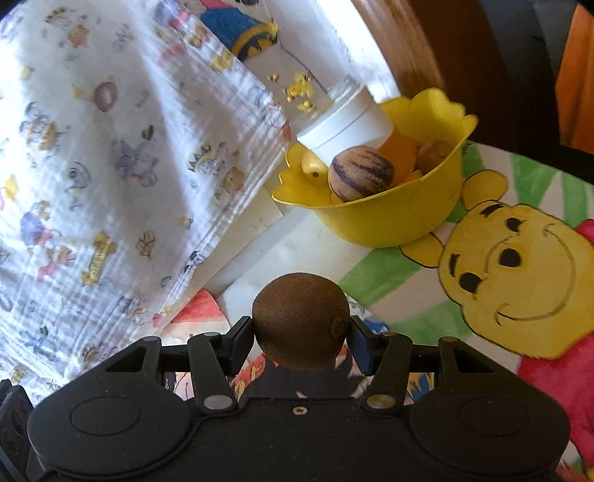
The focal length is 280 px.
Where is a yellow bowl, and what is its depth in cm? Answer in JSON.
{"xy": [394, 216], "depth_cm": 21.7}
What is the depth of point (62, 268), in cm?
23.0
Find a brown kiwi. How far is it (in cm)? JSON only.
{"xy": [302, 313], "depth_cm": 12.0}
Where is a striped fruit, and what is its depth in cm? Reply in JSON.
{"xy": [359, 173], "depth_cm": 18.8}
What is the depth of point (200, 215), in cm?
31.2
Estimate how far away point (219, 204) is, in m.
0.31
